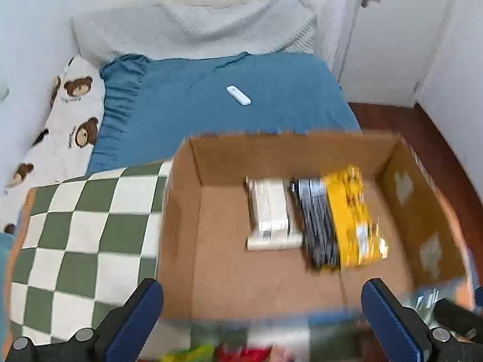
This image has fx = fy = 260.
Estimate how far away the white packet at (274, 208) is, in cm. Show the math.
Real size ≈ 10.8 cm
Edges: (274, 179), (274, 250)
Size in pixels = 250 - 179 = 71 px
Depth = focal length * real size / size in pixels = 260 * 10.8 / 71 = 39.5 cm
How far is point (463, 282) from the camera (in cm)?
21.9
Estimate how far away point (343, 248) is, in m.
0.32
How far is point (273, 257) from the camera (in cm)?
35.3
